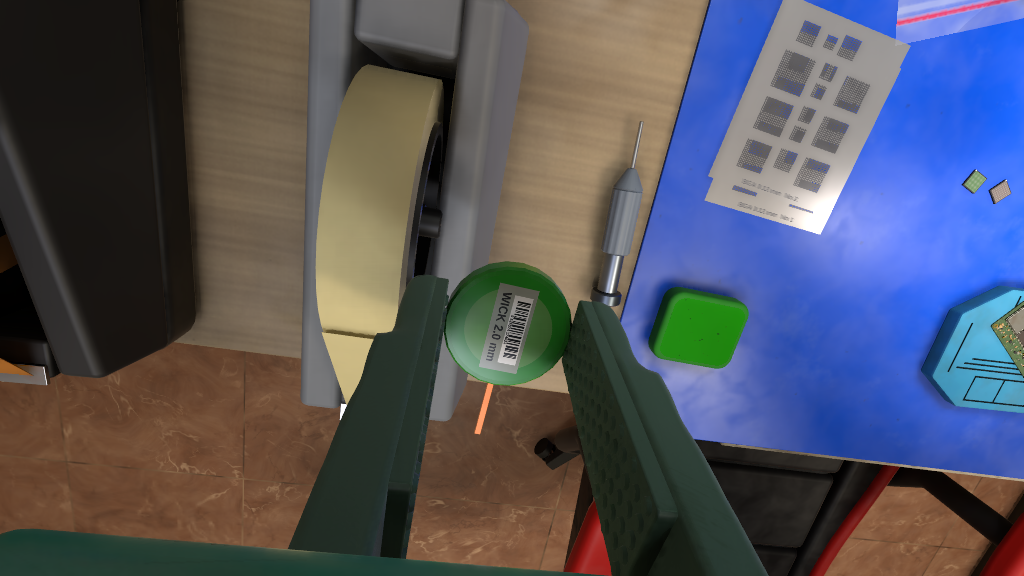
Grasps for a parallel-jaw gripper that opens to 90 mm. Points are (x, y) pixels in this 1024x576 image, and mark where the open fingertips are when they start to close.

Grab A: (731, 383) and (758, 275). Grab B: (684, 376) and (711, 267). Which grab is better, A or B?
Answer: B

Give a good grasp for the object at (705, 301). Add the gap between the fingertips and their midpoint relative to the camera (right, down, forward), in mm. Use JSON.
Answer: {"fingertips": [[638, 313], [745, 334]], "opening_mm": 76, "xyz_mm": [120, 24, 305]}

